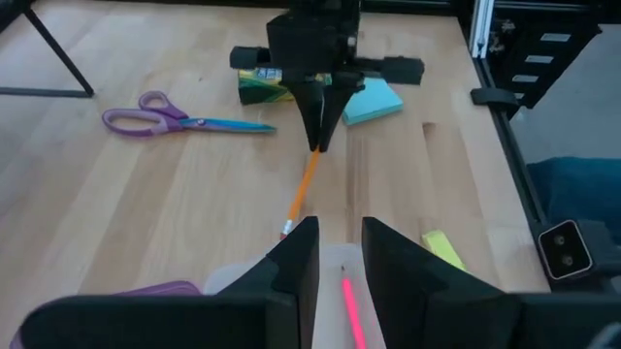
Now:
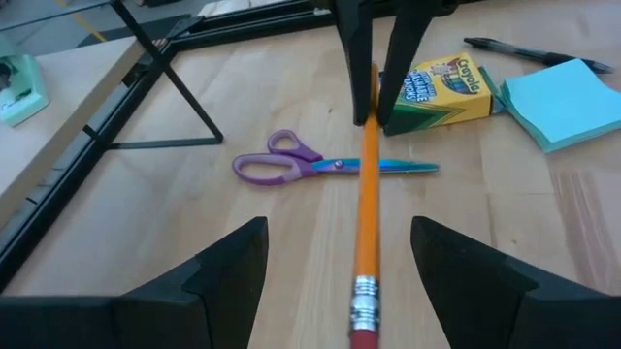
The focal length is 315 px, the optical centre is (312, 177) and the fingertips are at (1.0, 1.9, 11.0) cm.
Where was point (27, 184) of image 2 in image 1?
out of view
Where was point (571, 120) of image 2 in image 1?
[364, 104]
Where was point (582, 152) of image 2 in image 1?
[368, 126]
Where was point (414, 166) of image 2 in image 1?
[259, 128]
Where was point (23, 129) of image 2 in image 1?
out of view
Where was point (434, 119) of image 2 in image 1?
[278, 94]
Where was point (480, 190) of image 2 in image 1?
[302, 147]
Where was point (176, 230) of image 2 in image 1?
[37, 171]
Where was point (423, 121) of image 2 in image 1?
[270, 95]
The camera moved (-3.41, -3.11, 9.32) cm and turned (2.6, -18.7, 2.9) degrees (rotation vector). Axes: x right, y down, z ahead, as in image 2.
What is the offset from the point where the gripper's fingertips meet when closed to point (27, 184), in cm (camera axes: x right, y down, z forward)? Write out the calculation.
In image 1: out of view, so can't triangulate
Estimated depth ≈ 19.7 cm
Right of the camera ≈ -18.1 cm
Down from the camera ≈ 0.5 cm
From the fingertips = (right, down, depth) - fingertips = (-18.1, 0.5, 19.7) - (1.0, 1.9, 11.0) = (-19.1, -1.4, 8.7) cm
Would closing now pinch that exact spot? no
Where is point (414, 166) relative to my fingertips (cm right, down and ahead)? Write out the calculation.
In image 1: (259, 128)
Lens distortion: small
With the camera's turn undone = (259, 128) rotated by (-2.6, 18.7, -2.9) degrees = (361, 143)
Shift in x = 361 - 414 = -53 px
Pixels from centre = 361 - 312 = 49 px
Depth = (focal length * move right - pixels from centre * move ahead) / shift = (315 * (-3.41) - 49 * 9.32) / (-53) = (-1074.15 - 456.68) / (-53) = -1530.83 / (-53) = 28.9 cm
Right of the camera = (x - centre x) * depth / focal length = (414 - 312) * 28.9 / 315 = 9.4 cm
Down from the camera = (y - centre y) * depth / focal length = (166 - 177) * 28.9 / 315 = -1.0 cm
From the fingertips = (right, down, depth) - fingertips = (9.4, -1.0, 28.9) - (1.0, 1.9, 11.0) = (8.4, -2.9, 17.9) cm
Would closing now pinch that exact spot? no
